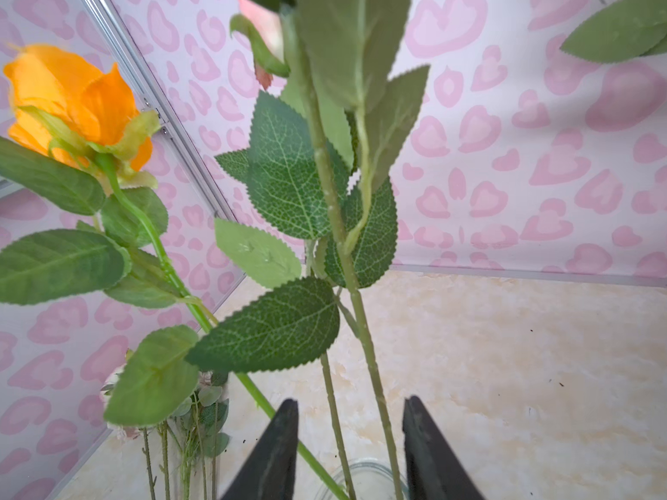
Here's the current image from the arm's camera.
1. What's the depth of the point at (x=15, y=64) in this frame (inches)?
6.2 in
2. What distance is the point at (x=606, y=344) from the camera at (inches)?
13.9 in
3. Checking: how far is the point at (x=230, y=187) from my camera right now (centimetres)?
74.8 cm
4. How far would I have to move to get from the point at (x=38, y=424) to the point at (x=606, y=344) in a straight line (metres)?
0.901 m
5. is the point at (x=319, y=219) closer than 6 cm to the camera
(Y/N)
N
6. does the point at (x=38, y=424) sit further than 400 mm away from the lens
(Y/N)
Y
